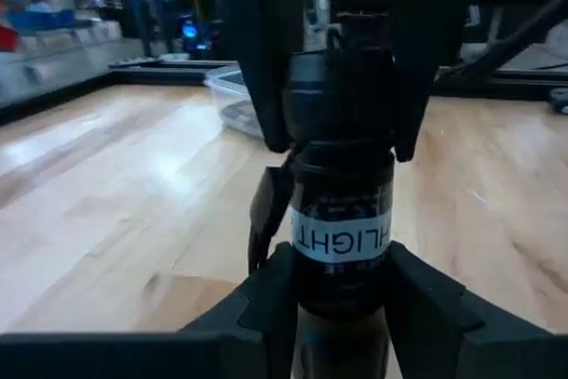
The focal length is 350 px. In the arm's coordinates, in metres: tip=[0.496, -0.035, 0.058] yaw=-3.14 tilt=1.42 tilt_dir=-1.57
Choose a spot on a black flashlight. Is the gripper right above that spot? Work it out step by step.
Black flashlight: pixel (339, 233)
Going straight down, the gripper lands at: (329, 368)
Gap right in the image ~ -0.003 m
Gap up in the image ~ -0.017 m, ignoring height (the point only appears above the landing spot because of the viewpoint)
Image right, in the arm's axes = (cos(yaw), sin(yaw)) = (cos(-3.14), sin(-3.14)) = (-1.000, -0.002)
Image up, in the arm's axes = (-sin(yaw), cos(yaw)) = (0.002, -1.000)
Move = gap right * image right + gap up * image up = -0.003 * (-1.000, -0.002) + (-0.017) * (0.002, -1.000) = (0.003, 0.017) m
Goal = tip + move = (0.496, -0.035) + (0.003, 0.017) = (0.499, -0.018) m
Distance to move = sqrt(0.003**2 + 0.017**2) = 0.017 m
Lined up (within 0.02 m)? 0.017 < 0.02, so yes
